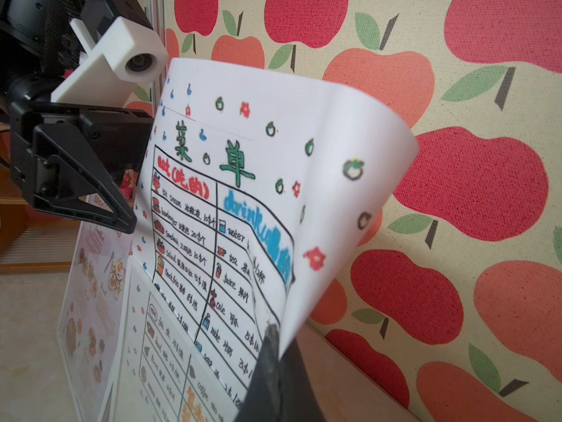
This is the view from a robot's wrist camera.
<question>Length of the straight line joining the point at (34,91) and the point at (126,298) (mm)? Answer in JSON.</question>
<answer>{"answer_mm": 191}</answer>
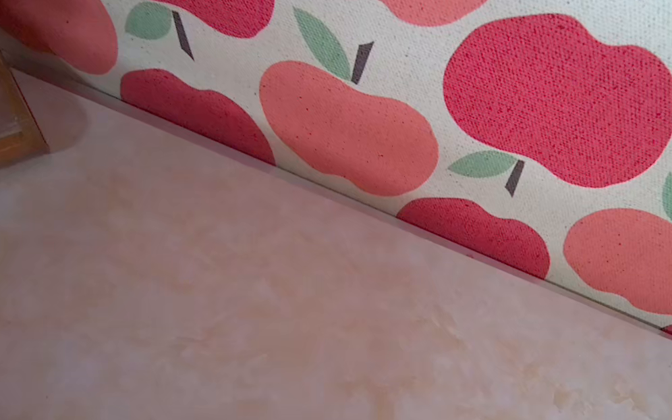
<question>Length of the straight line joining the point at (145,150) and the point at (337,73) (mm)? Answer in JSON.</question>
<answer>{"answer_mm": 226}</answer>
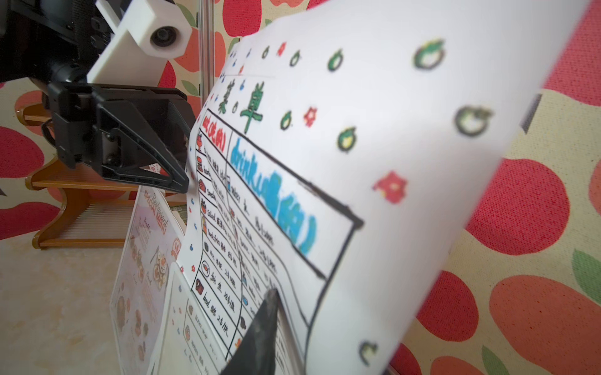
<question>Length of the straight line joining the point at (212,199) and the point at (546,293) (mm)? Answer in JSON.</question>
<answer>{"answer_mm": 462}</answer>
